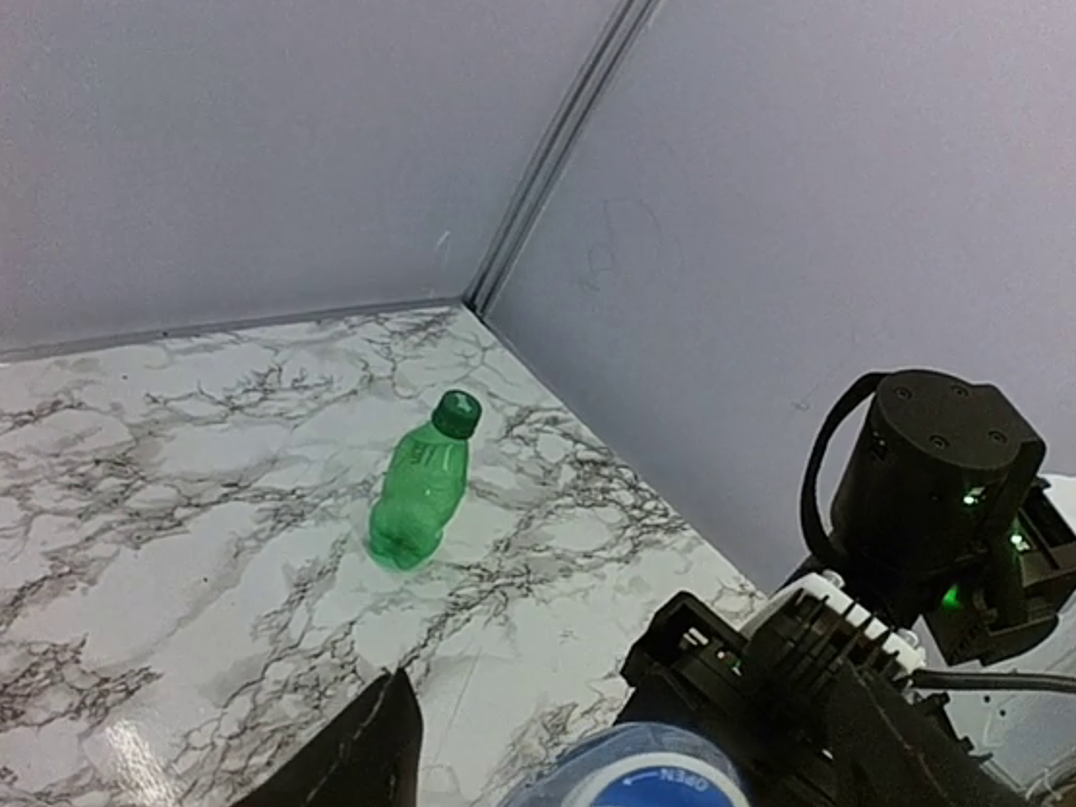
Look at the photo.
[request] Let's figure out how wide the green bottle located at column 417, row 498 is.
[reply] 58 mm.
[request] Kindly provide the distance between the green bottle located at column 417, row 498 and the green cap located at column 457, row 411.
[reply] 80 mm.
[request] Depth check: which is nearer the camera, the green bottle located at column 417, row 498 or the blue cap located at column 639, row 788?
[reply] The blue cap.
